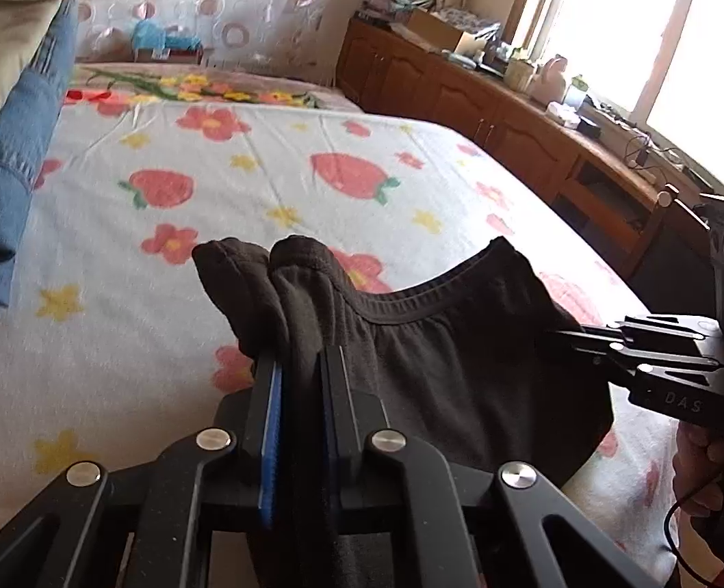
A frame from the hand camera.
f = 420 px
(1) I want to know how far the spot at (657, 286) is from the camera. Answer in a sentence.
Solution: From the lens, the spot at (657, 286) is about 742 millimeters away.
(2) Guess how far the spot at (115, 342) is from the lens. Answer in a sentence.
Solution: The spot at (115, 342) has a depth from the camera of 168 millimeters.
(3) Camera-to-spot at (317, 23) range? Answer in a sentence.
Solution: The spot at (317, 23) has a depth from the camera of 1941 millimeters.
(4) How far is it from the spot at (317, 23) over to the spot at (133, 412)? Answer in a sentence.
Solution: Between the spot at (317, 23) and the spot at (133, 412), the distance is 2338 millimeters.
